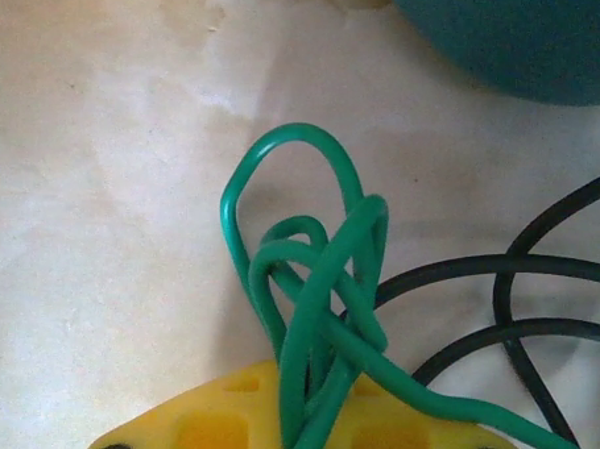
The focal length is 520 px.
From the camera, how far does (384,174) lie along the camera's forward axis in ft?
0.35

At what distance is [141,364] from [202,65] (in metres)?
0.06

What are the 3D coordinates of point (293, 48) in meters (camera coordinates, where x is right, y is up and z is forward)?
(-0.001, 0.038, 0.109)

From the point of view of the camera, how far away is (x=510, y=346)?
101mm

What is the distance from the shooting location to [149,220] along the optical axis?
0.326ft

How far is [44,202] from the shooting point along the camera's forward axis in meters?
0.10

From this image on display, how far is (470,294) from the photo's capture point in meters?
0.10

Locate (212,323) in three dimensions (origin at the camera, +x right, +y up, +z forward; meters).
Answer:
(-0.016, -0.018, 0.097)

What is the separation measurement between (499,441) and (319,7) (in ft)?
0.30

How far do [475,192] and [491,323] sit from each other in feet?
0.09

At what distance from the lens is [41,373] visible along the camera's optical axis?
3.63 inches

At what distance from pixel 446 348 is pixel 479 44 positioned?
2.21 inches

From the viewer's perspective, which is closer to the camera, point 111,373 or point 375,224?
point 375,224

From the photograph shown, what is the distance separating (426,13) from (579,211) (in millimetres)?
54

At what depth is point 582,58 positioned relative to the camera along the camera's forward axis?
7.9 cm

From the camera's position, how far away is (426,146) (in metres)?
0.11

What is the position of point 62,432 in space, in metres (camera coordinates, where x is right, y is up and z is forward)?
(-0.041, -0.036, 0.091)

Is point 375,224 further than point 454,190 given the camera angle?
No

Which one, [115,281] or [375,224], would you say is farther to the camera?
[115,281]

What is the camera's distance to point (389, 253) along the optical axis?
104mm
